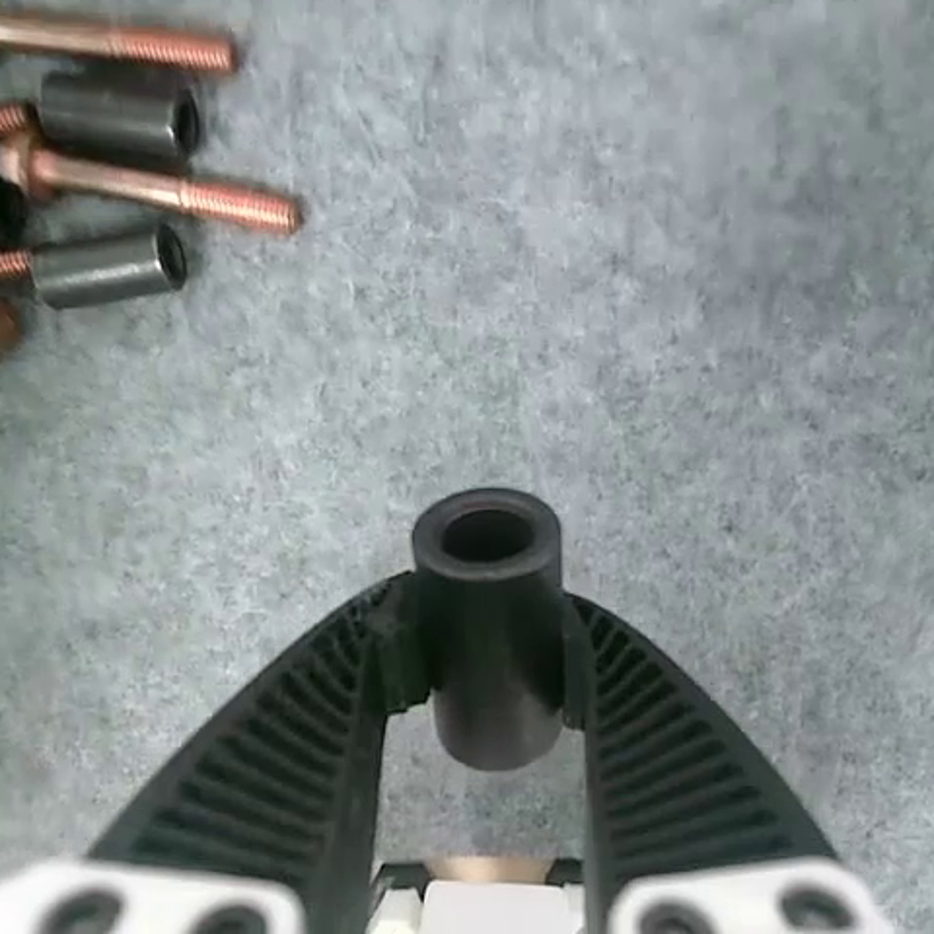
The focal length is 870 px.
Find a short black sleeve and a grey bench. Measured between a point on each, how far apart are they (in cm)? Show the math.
Short black sleeve: at (487, 682), depth ≈ 12.2 cm
Grey bench: at (874, 292), depth ≈ 24.4 cm
Offset across the image ≈ 12.7 cm
Depth offset = 24.4 − 12.2 = 12.2 cm
Distance = √(offset across the image² + depth offset²) = √(12.7² + 12.2²) = 17.6 cm
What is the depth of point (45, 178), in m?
0.23
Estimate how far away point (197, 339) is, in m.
0.25
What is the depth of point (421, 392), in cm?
24.9
